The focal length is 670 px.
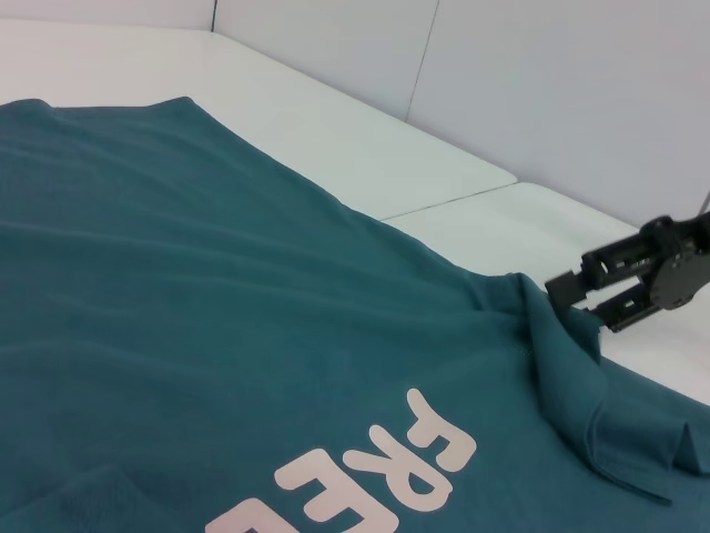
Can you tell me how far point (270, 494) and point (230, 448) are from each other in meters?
0.031

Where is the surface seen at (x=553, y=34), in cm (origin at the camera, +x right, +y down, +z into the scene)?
(23.5, -27.0, 78.1)

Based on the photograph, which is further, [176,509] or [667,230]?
[667,230]

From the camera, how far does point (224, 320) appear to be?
397mm

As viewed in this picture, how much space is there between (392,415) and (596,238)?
0.430 meters

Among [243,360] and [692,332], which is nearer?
[243,360]

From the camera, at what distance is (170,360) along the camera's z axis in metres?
0.353

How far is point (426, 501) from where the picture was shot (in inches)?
12.27

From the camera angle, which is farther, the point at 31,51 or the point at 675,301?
the point at 31,51

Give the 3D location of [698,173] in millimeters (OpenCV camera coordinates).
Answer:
(370, -103, 722)

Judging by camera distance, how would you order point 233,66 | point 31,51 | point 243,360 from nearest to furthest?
point 243,360
point 31,51
point 233,66

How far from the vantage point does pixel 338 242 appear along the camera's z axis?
0.526 metres

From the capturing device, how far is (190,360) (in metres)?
0.357

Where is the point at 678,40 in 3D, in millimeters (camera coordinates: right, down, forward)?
(341, -238, 705)

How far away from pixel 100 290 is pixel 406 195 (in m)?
0.352

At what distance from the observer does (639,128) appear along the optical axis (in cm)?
74.7

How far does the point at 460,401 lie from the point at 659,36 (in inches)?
20.81

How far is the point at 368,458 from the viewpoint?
32.6 cm

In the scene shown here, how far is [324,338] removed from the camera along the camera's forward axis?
1.333ft

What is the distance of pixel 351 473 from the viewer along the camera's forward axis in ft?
1.031

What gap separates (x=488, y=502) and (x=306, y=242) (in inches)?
9.89

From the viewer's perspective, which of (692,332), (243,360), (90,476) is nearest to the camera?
(90,476)

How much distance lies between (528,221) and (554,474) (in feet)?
1.262
